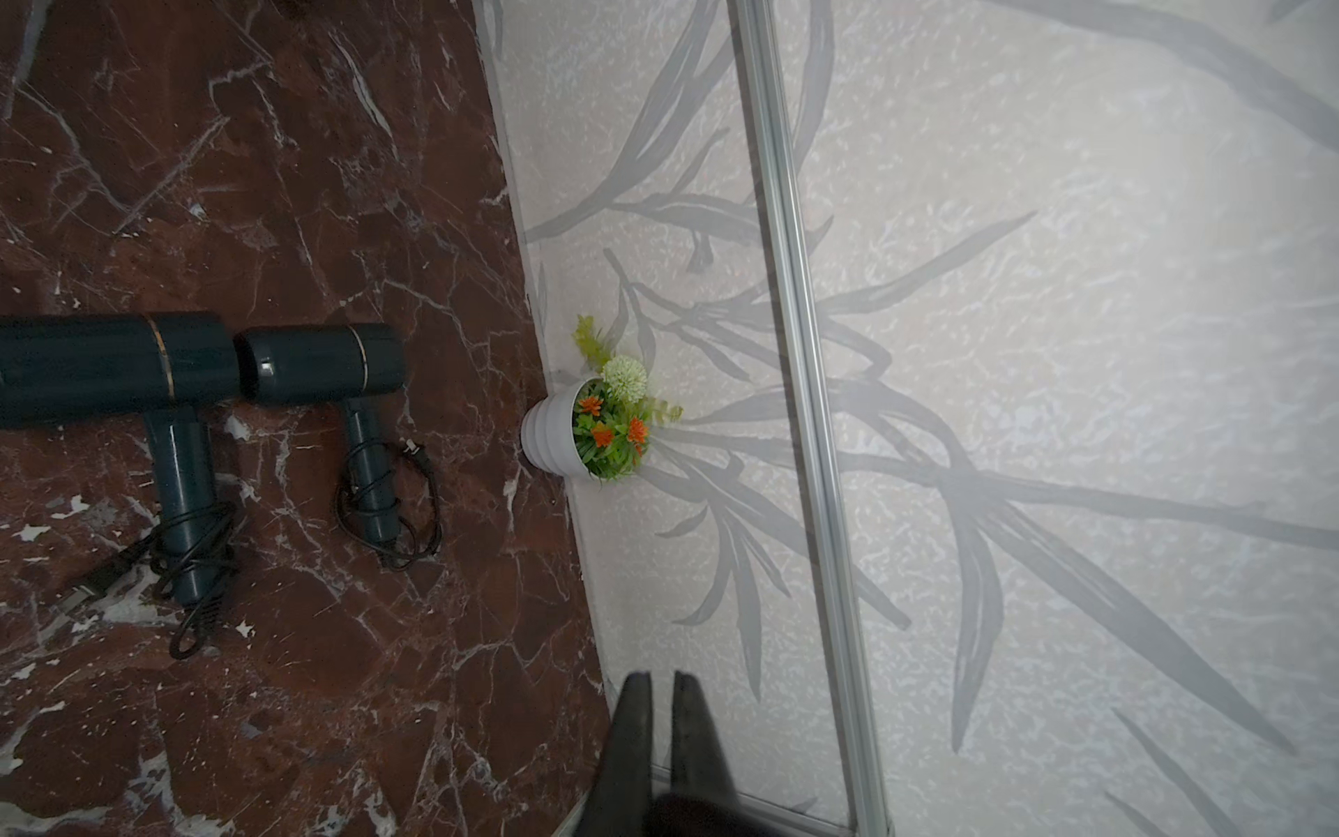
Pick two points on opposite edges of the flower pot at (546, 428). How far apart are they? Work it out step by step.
Physical span ≈ 10.0 cm
Edges: (556, 473), (558, 392)
Span in pixels = √((558 - 556)² + (473 - 392)²) = 81 px
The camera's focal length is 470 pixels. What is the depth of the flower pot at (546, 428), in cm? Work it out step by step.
Depth = focal length × physical span / span in pixels = 470 × 10.0 / 81 = 58.0 cm
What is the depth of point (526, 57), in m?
0.679
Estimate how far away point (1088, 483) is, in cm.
42.5
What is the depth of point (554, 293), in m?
0.719
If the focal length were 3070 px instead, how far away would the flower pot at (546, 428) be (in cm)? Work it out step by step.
Depth = focal length × physical span / span in pixels = 3070 × 10.0 / 81 = 379.0 cm
